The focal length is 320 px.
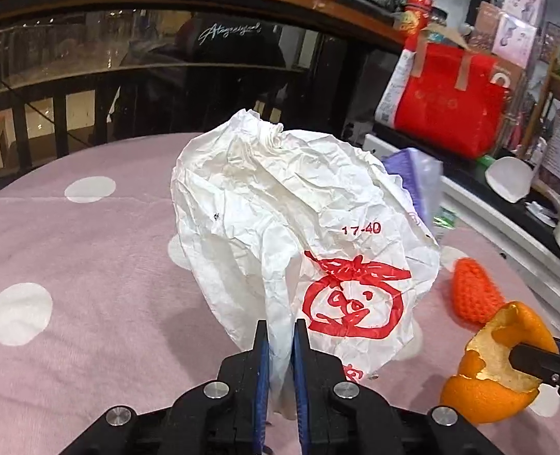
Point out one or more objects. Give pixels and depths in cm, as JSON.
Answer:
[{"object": "pink dotted tablecloth", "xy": [49, 264], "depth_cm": 23.8}, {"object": "crumpled white paper bag", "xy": [297, 233], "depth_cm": 13.4}, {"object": "peel", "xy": [499, 367], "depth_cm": 14.5}]

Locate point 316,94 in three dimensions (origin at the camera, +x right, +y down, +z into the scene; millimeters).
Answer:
(153, -563, 1251)

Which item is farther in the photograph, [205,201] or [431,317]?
[431,317]

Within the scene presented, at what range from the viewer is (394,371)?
0.731 feet

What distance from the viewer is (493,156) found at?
0.720 metres

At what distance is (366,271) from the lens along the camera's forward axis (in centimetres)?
13.4

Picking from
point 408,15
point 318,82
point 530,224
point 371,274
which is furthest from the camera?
point 318,82

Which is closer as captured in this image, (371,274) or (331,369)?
(331,369)

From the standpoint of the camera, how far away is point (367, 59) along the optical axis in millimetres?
1115

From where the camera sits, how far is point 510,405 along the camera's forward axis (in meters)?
0.127

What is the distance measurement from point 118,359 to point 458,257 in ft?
1.347

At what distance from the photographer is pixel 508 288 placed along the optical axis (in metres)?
0.348

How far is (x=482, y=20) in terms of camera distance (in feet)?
2.063

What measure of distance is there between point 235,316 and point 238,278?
1.9 cm

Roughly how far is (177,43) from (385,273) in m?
1.232

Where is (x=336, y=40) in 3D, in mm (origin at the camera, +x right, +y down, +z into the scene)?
(218, -749, 1091)

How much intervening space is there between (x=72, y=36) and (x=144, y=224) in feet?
3.101

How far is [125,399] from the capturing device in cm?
16.4
